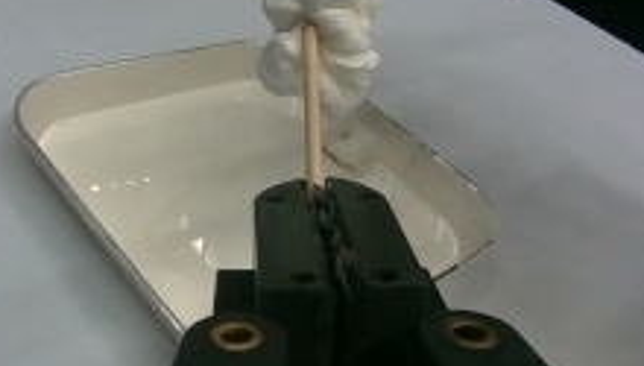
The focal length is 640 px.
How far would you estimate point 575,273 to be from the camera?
0.282 m

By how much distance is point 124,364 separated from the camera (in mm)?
177

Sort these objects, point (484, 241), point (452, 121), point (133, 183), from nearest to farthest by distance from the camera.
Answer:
point (133, 183)
point (484, 241)
point (452, 121)

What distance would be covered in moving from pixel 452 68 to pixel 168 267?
251mm

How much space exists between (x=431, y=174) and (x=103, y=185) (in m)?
0.137

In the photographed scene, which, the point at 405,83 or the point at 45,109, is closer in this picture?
the point at 45,109

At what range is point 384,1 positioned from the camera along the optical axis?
449 millimetres

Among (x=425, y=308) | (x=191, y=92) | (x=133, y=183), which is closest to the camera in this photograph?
(x=425, y=308)

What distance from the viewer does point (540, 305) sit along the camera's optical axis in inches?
10.14

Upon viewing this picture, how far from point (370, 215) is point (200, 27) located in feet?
0.882

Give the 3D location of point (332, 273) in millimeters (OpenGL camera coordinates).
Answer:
(1, -12, -87)

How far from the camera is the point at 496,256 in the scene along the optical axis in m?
0.273

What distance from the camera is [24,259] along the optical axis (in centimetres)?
19.4

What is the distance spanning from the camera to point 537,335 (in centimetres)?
24.4

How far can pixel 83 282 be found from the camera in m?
0.194

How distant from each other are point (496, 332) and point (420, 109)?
11.09 inches

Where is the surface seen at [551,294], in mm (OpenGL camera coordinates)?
(92, -45, -266)

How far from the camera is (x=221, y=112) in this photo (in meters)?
0.285

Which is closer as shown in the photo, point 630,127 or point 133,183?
point 133,183

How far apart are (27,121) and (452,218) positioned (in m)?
0.172

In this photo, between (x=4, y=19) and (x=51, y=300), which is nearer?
(x=51, y=300)

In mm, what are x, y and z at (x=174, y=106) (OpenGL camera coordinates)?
(-66, 34, -277)
